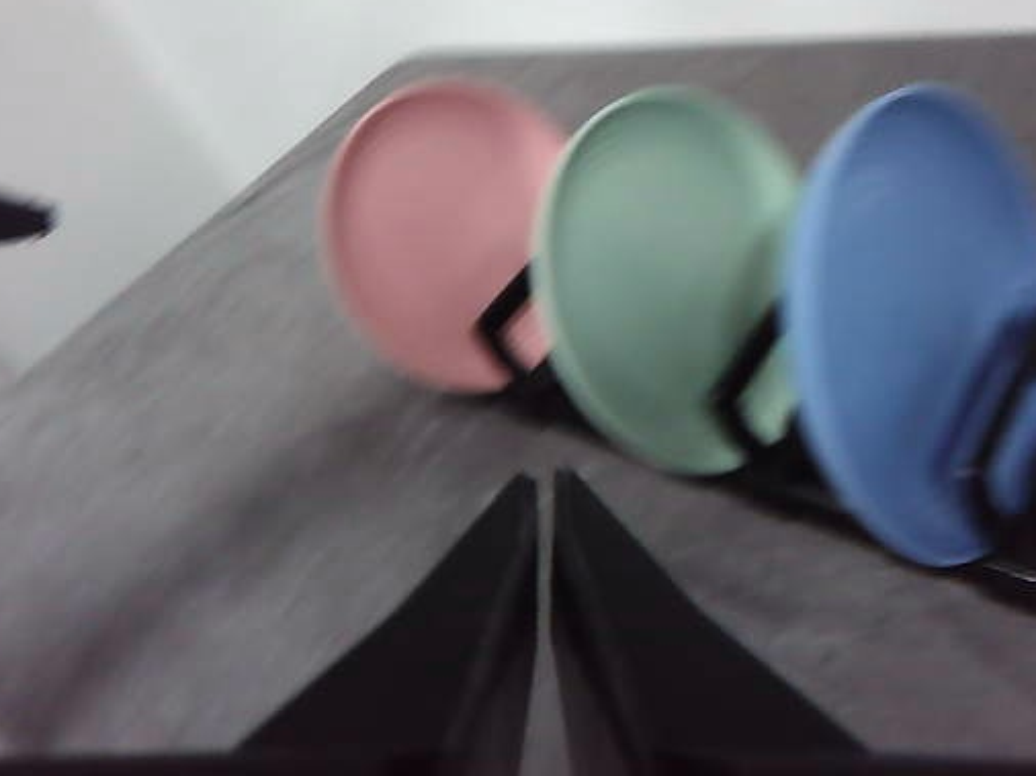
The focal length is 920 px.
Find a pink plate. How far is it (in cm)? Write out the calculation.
Pixel: (435, 183)
Opposite edges: (397, 367), (463, 82)
Apparent size = √((463 − 397)² + (367 − 82)²) = 293 px
Actual size ≈ 18.8 cm
Distance = focal length × actual size ÷ apparent size = 920 × 18.8 ÷ 293 = 59.0 cm
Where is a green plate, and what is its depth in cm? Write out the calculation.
Pixel: (658, 234)
Opposite edges: (620, 444), (689, 90)
Apparent size = √((689 − 620)² + (444 − 90)²) = 361 px
Actual size ≈ 18.9 cm
Distance = focal length × actual size ÷ apparent size = 920 × 18.9 ÷ 361 = 48.2 cm
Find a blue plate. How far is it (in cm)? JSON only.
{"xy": [922, 275], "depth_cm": 41.8}
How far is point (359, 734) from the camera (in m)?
0.069
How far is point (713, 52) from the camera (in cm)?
86.8
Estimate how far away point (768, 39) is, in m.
0.848
